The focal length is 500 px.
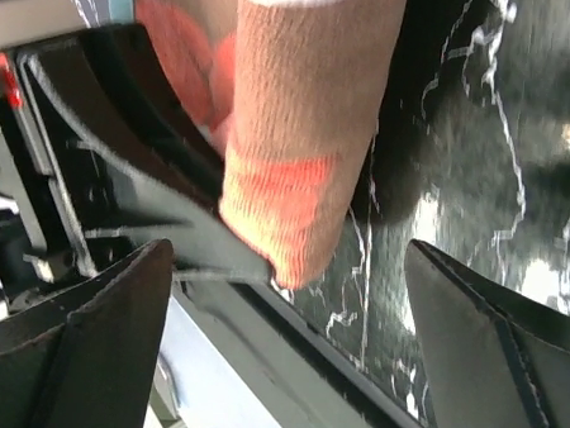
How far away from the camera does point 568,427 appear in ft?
0.204

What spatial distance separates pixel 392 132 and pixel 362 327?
114 mm

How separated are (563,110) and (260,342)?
0.986 ft

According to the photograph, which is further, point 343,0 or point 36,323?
point 343,0

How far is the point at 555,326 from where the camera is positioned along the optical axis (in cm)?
8.2

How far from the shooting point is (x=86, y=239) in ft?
0.679

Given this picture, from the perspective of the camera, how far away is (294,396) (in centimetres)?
36.7

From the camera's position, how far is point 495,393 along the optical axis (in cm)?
8.3

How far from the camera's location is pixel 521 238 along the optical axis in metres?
0.149

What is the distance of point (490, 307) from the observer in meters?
0.092

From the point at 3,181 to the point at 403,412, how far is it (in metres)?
0.223

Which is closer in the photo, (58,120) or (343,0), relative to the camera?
(343,0)

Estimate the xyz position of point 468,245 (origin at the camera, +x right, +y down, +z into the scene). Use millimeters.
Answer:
(62, 10, 168)

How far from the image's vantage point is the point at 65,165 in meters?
0.193

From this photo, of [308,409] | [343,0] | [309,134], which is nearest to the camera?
[343,0]

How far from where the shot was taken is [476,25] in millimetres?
130

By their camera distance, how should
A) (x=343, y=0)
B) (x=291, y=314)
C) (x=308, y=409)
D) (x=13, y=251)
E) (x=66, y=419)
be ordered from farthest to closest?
1. (x=13, y=251)
2. (x=308, y=409)
3. (x=291, y=314)
4. (x=343, y=0)
5. (x=66, y=419)

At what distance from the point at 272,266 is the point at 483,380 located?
11.5cm

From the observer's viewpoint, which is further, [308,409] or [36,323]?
[308,409]

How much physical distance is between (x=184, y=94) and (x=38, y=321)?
0.597 feet

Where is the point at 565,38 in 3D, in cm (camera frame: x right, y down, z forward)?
(6.7, -4.2, 11.4)

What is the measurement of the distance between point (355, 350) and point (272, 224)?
0.117 m

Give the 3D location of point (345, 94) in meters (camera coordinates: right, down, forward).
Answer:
(0.018, -0.035, 0.145)
